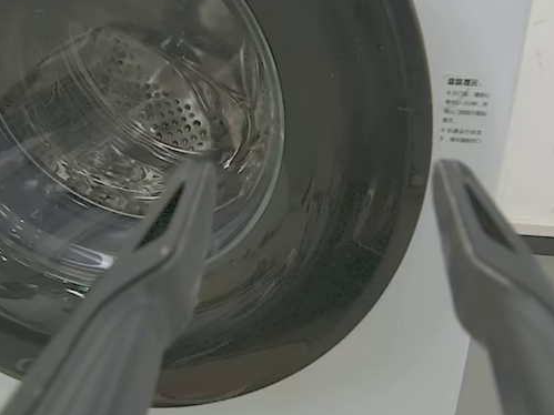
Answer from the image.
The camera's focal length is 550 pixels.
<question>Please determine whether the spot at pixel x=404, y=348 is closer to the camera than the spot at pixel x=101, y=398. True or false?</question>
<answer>False.</answer>
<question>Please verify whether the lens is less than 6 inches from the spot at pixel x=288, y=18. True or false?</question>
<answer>False.</answer>
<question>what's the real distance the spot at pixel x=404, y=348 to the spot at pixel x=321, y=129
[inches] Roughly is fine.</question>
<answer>9 inches.</answer>
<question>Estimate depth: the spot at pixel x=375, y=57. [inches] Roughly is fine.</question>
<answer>12 inches.</answer>
